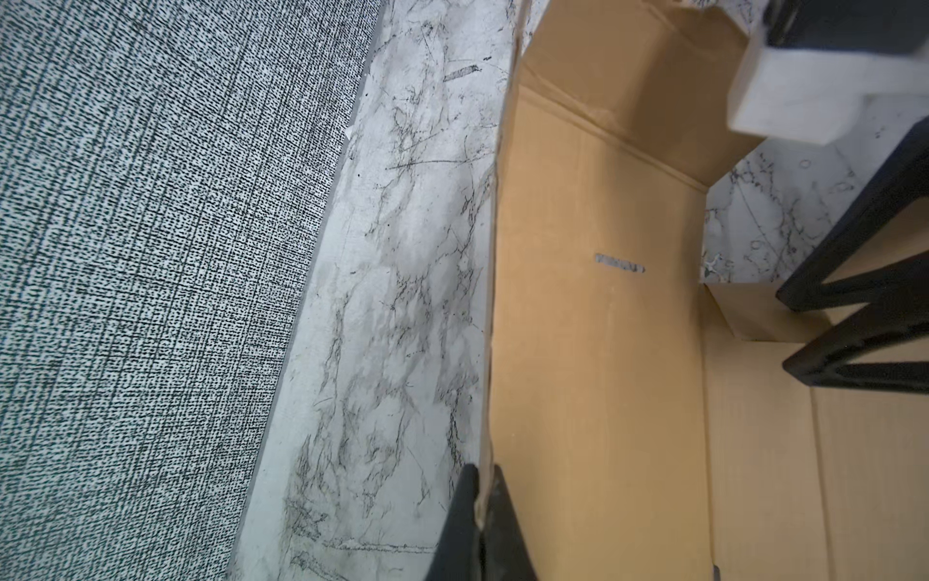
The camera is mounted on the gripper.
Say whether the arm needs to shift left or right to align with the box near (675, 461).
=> right
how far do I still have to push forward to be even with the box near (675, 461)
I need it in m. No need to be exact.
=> 0.05 m
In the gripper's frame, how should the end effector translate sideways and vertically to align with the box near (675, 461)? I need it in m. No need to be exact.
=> right 0.10 m and down 0.06 m
